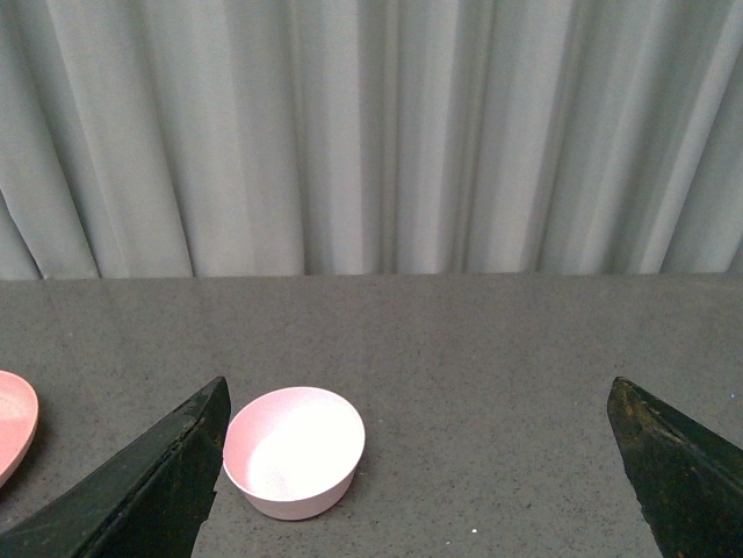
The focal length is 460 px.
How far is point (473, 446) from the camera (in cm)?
44.5
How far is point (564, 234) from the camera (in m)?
0.759
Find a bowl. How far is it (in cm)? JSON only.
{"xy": [295, 442], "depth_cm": 44.7}
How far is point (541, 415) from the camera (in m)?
0.480
